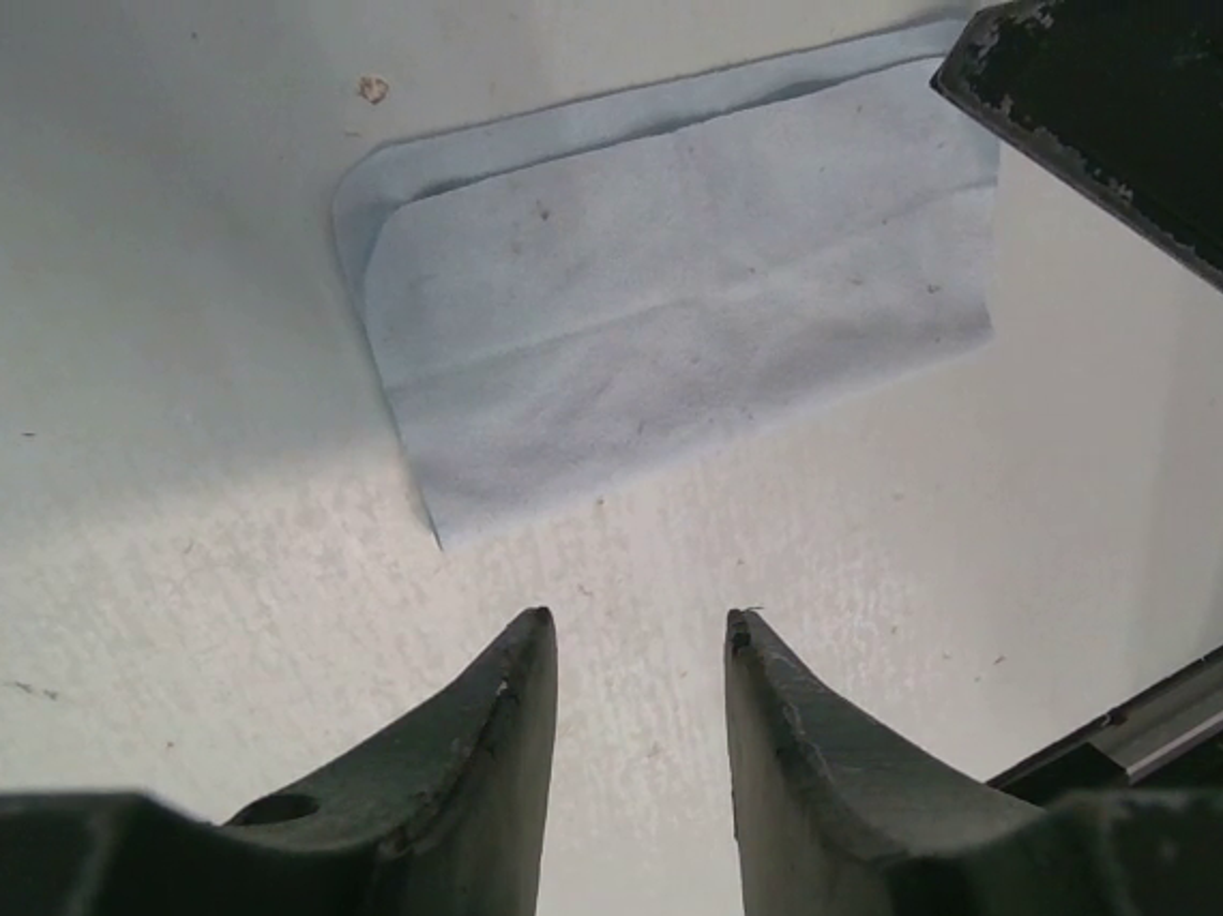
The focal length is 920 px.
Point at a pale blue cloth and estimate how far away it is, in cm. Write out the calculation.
Pixel: (681, 258)
Endpoints: (641, 88), (734, 437)
Size in the image = sqrt((734 - 641)**2 + (437 - 88)**2) = 361 px
Actual size ~ 7.2 cm
Depth = focal length * actual size / size in the image = 920 * 7.2 / 361 = 18.3 cm
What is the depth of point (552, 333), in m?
0.171
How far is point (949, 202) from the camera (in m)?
0.199
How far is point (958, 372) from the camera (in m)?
0.223
